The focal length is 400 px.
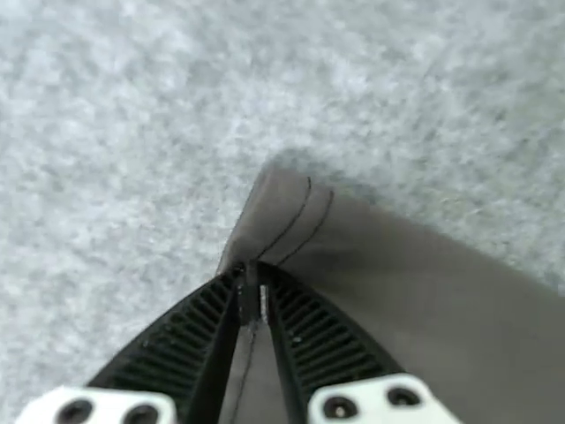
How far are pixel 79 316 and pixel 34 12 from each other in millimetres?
85

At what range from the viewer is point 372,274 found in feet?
0.40

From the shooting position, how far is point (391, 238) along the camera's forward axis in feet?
0.38

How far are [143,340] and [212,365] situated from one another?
16 millimetres

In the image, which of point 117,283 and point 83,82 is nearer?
point 83,82

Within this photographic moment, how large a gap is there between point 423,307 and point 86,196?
10.5 cm

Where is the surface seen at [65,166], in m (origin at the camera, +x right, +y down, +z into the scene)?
(-0.053, -0.010, 0.104)

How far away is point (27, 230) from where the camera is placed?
0.366 feet

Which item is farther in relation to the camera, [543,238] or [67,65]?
[543,238]

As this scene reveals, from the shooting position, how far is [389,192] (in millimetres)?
110

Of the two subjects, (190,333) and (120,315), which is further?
(120,315)

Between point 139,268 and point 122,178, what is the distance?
28mm

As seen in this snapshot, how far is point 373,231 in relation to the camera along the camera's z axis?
115mm

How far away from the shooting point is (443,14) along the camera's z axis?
0.09 meters

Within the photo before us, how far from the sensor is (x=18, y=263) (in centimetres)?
11.6

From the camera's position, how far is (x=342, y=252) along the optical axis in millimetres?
119

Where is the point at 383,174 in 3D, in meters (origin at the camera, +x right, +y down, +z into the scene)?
(0.030, -0.009, 0.108)

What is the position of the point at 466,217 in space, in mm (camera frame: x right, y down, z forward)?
(55, 3, 114)

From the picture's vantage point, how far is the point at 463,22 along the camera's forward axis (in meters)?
0.09

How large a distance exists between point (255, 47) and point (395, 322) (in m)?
0.09
